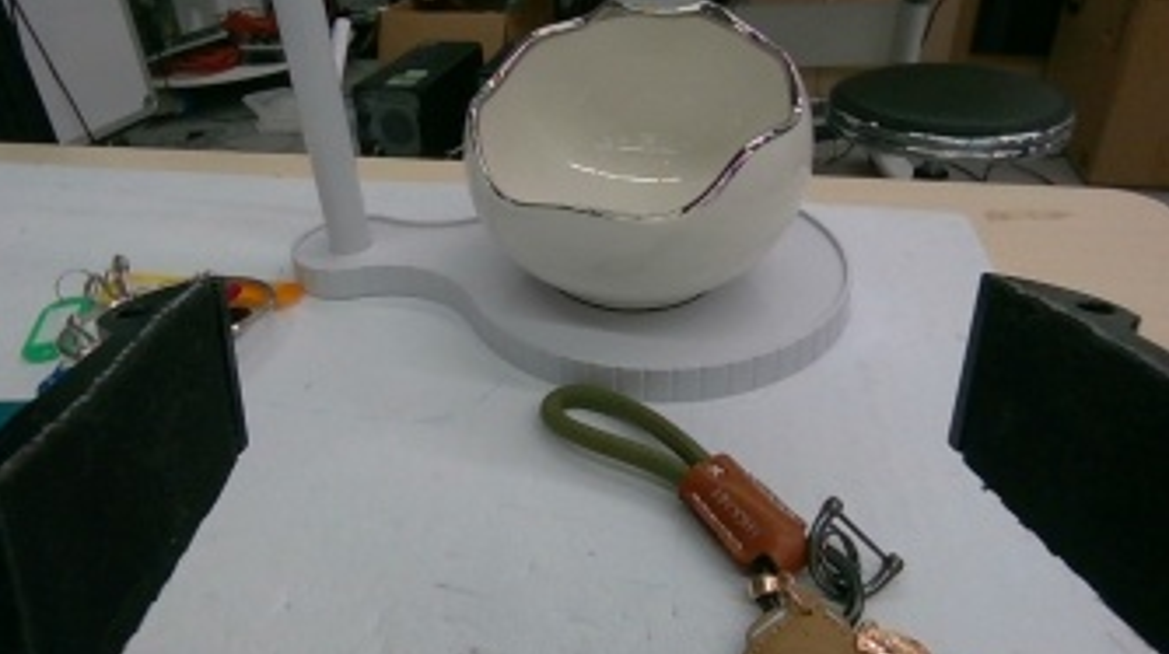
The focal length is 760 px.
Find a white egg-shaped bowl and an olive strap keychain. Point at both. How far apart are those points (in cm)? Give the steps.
White egg-shaped bowl: at (649, 155), depth: about 35.0 cm
Olive strap keychain: at (649, 449), depth: about 24.4 cm
Offset across the image: about 11.3 cm
Depth offset = 35.0 - 24.4 = 10.6 cm
Distance = sqrt(offset across the image^2 + depth offset^2) = sqrt(11.3^2 + 10.6^2) = 15.5 cm
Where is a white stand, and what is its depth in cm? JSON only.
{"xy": [806, 320], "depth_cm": 29.7}
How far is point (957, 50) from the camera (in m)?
2.17
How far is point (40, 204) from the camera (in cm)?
47.9
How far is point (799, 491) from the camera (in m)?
0.24
